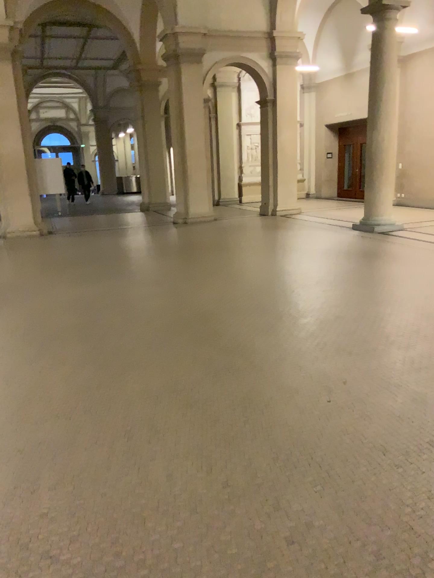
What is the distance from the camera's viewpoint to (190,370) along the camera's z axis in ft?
11.8

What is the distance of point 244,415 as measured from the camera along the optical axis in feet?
9.55

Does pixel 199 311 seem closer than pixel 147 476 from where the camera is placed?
No

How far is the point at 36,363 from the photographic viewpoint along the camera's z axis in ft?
12.6

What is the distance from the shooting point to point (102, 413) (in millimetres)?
3010

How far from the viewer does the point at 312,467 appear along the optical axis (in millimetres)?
2395

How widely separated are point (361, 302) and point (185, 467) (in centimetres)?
304

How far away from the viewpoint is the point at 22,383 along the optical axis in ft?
11.4

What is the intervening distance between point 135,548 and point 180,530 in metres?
0.20

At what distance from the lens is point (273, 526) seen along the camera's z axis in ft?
6.63

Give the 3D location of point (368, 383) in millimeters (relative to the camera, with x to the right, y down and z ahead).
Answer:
(1023, 680, 3223)

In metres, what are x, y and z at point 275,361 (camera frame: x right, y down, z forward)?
(0.46, 0.60, 3.66)

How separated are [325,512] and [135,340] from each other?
2.48 m

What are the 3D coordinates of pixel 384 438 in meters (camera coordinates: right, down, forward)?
(0.91, 0.84, 2.61)

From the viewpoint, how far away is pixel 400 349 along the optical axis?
12.3ft

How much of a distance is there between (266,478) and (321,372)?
124 centimetres

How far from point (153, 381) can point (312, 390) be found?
1108mm

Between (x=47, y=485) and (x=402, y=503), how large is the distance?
1.66 meters

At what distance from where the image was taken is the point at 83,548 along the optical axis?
1.94 meters
